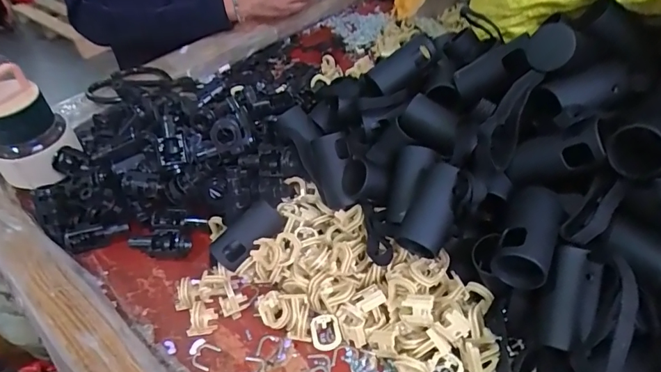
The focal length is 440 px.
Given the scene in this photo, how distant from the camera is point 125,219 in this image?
42.0cm

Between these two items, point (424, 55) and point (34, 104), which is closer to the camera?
point (424, 55)

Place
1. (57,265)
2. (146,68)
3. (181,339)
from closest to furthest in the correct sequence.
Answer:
(181,339)
(57,265)
(146,68)

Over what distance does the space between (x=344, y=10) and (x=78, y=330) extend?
2.104ft

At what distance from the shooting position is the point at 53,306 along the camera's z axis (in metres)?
0.353

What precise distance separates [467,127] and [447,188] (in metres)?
0.045

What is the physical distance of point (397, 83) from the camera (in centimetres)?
38.4

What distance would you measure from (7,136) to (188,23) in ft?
1.043

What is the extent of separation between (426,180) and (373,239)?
0.059 m

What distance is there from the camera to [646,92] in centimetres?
28.5

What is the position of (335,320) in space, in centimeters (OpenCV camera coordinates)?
(0.3, 9.9, 32.7)

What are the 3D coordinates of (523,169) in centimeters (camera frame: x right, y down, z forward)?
(13.0, -1.1, 29.8)

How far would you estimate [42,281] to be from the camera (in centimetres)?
37.5

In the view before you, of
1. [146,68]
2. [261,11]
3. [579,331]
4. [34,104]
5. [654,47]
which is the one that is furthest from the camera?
[261,11]

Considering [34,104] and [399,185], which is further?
[34,104]

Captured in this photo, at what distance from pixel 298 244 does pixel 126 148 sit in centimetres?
21.5

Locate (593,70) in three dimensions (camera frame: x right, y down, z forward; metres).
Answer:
(0.173, -0.076, 0.291)

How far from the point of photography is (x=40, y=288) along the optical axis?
36.7cm

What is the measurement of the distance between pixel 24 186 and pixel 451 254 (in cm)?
42.7

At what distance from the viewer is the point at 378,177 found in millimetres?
353

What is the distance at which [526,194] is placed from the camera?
0.286 m

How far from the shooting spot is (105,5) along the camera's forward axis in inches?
26.02

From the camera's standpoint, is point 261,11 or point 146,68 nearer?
point 146,68
